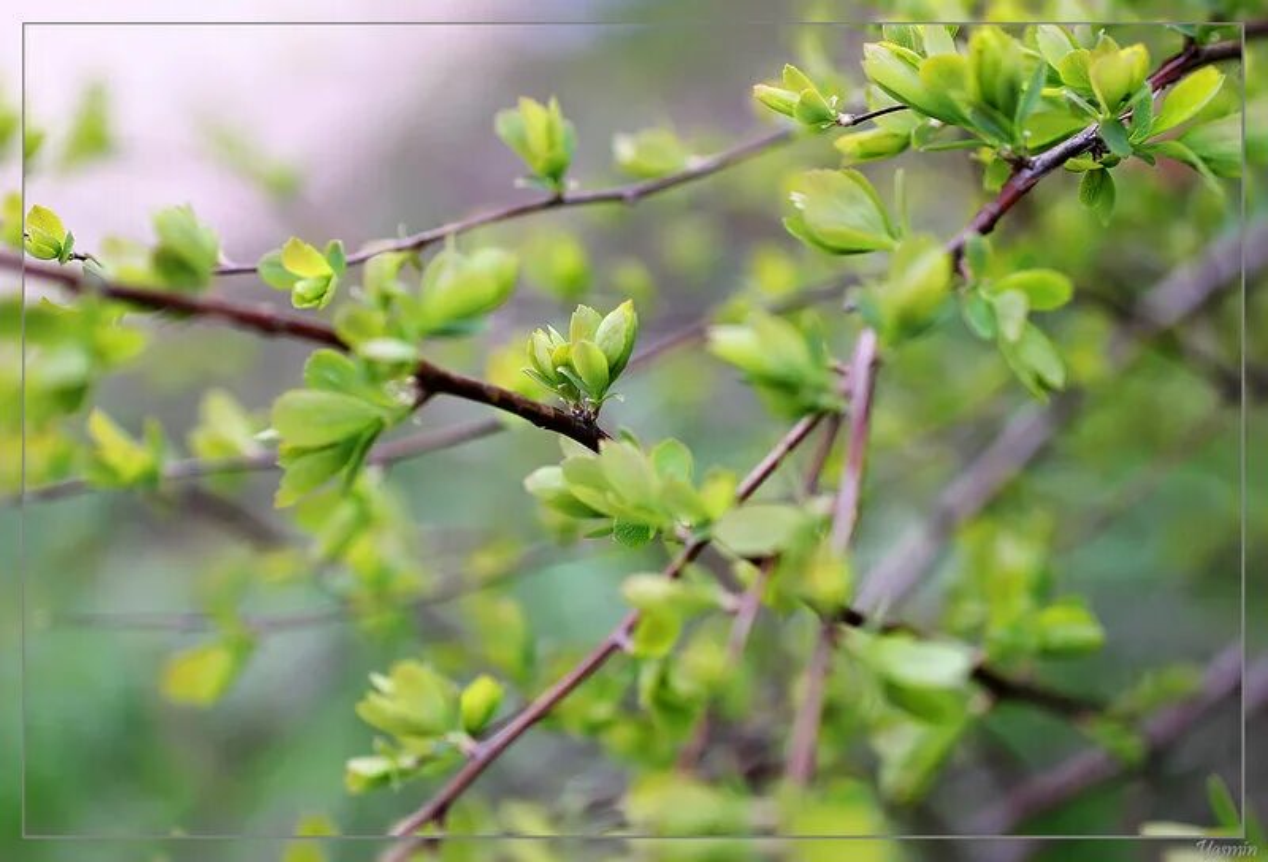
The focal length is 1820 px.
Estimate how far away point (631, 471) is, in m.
0.26
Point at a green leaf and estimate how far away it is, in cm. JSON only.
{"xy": [839, 213], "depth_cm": 28.3}
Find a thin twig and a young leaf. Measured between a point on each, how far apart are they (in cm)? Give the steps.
Thin twig: pixel (591, 195), depth: about 34.7 cm
Young leaf: pixel (758, 528), depth: about 25.0 cm
Gap in the image plane: about 6.3 cm
Depth gap = 34.7 - 25.0 = 9.7 cm
Total distance = sqrt(gap in the image plane^2 + depth gap^2) = sqrt(6.3^2 + 9.7^2) = 11.6 cm
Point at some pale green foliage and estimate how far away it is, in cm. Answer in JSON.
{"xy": [633, 490], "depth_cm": 26.5}
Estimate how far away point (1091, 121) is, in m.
0.29
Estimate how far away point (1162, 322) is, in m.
0.53
